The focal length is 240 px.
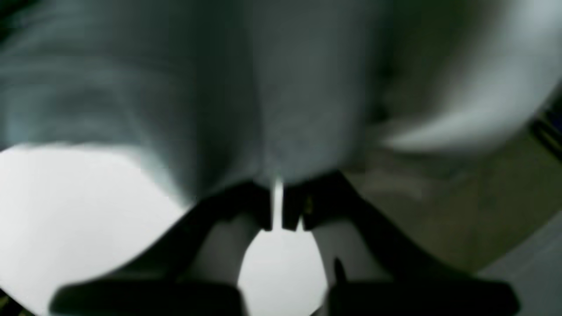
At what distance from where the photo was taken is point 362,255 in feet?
0.19

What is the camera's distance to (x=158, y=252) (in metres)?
0.05

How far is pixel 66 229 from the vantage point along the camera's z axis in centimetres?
18.3

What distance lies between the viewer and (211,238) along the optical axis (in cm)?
6.1

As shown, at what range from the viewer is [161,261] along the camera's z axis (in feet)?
0.17

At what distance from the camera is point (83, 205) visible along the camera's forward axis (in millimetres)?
167

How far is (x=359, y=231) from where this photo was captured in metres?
0.06
